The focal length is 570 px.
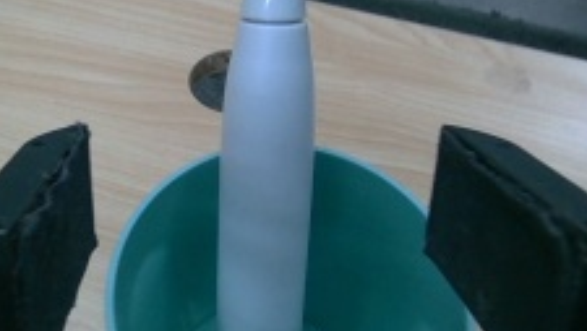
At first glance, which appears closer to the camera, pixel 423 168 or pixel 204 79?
pixel 423 168

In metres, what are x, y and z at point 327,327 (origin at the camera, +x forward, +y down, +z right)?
(0.223, 0.061, 0.012)

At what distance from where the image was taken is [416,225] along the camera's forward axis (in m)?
0.171

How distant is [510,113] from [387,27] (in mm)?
88

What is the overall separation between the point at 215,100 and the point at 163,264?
0.148 meters

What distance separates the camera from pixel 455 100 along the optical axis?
1.060 feet

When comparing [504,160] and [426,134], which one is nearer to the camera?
[504,160]

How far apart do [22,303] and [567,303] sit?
6.4cm

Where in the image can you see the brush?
[262,129]

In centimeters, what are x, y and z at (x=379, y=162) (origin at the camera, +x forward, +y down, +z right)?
(29.1, -0.2, 4.1)

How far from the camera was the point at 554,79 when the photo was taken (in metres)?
0.341

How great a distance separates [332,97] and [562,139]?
4.66 inches

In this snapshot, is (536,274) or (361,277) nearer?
(536,274)

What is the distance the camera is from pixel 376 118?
30.9 centimetres

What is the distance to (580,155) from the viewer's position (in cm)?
30.8

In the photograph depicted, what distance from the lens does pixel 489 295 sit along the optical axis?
8.7cm

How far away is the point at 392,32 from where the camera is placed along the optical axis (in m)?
0.353

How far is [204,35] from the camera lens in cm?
33.7
